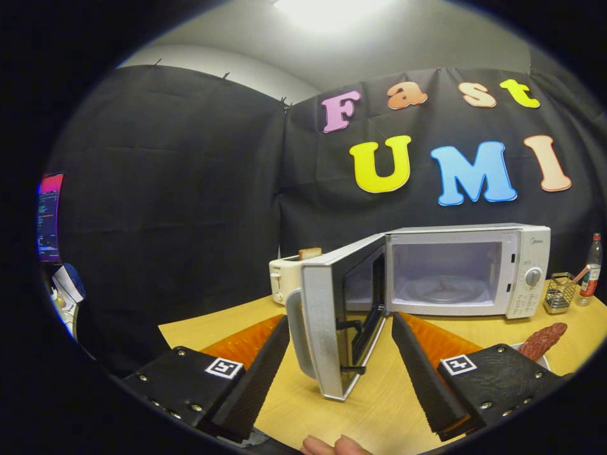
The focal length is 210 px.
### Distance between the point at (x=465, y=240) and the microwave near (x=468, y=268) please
About 0.281m apart.

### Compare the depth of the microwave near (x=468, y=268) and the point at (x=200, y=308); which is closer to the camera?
The microwave near (x=468, y=268) is the nearer one.

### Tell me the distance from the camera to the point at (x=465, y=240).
0.340m, roughly.

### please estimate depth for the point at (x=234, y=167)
Roughly 1.038m from the viewpoint.

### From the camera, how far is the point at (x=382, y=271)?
I'd say 0.428m.

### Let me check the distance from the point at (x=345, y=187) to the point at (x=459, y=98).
Around 0.840m.

